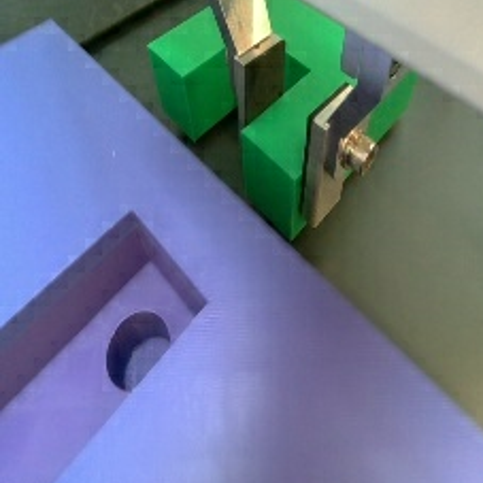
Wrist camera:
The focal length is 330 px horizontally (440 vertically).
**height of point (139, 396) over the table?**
It's 5.4 centimetres up.

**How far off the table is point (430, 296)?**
Its height is 0.0 centimetres.

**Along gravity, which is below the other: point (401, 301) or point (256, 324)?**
Point (401, 301) is lower.

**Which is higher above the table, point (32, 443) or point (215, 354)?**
It's point (215, 354).

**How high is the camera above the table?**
It's 12.8 centimetres up.

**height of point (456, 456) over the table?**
It's 5.4 centimetres up.

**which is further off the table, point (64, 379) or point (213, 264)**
Point (213, 264) is higher.

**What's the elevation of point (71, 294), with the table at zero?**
Its height is 4.6 centimetres.

